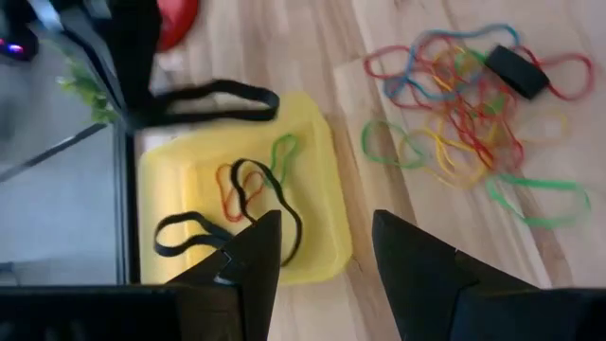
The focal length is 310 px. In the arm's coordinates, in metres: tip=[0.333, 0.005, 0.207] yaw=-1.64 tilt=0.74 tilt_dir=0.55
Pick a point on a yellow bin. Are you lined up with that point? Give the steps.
Yellow bin: pixel (177, 166)
Going straight down, the gripper lands at: (421, 238)
Offset right in the image ≈ -0.325 m
Offset up in the image ≈ 0.107 m
Image right, in the arm's axes = (cos(yaw), sin(yaw)) = (cos(-1.64), sin(-1.64)) = (-0.069, -0.998)
Image up, in the arm's axes = (-sin(yaw), cos(yaw)) = (0.998, -0.069)
Move = offset right × image right + offset up × image up = -0.325 × (-0.069, -0.998) + 0.107 × (0.998, -0.069) = (0.129, 0.317) m
Goal = tip + move = (0.333, 0.005) + (0.129, 0.317) = (0.462, 0.322) m
Length of the move = √(0.129² + 0.317²) = 0.342 m
Lined up (within 0.02 m)? 0.342 ≥ 0.02, so no
